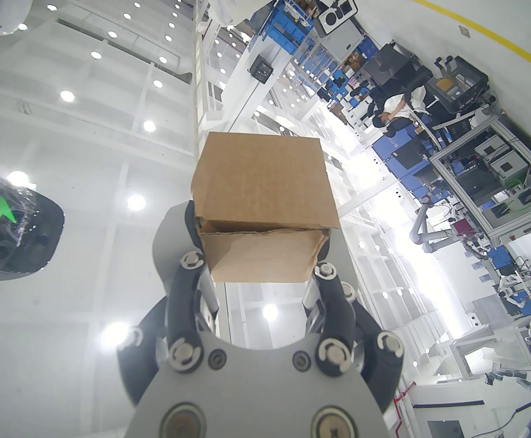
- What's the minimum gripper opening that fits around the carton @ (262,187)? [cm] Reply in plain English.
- The carton @ (262,187) is approximately 7.2 cm in width.
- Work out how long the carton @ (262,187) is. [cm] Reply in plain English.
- Lengthwise, the carton @ (262,187) comes in at around 10.3 cm.
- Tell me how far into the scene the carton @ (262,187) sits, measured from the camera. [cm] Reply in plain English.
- Along the camera's viewing axis, the carton @ (262,187) is 10.7 cm out.
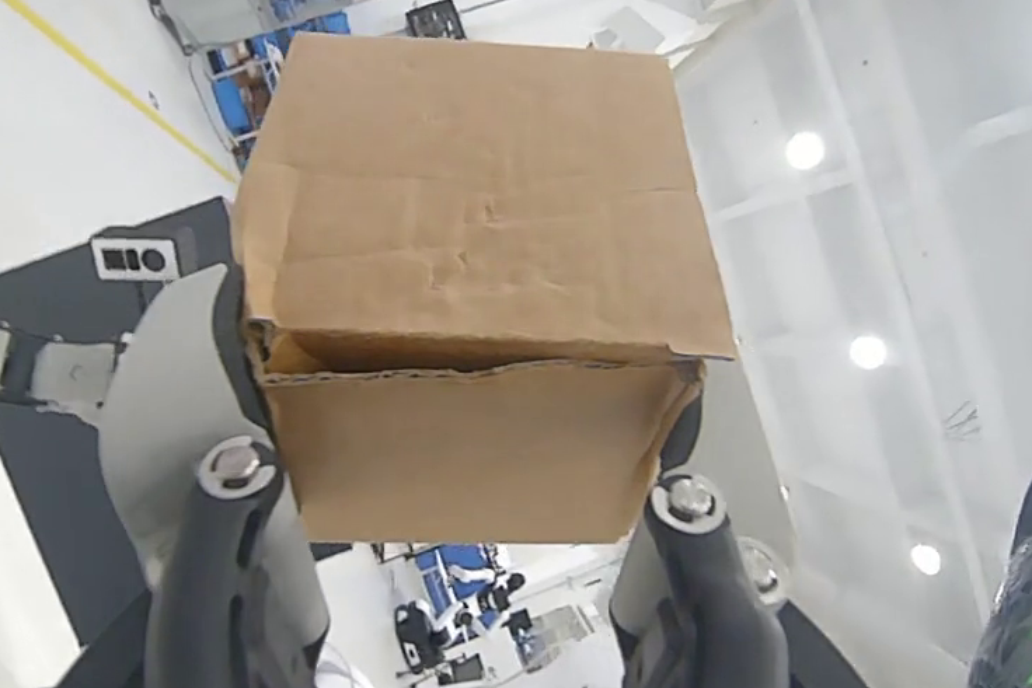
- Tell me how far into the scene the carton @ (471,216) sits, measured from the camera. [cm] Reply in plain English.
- Along the camera's viewing axis, the carton @ (471,216) is 10.6 cm out.
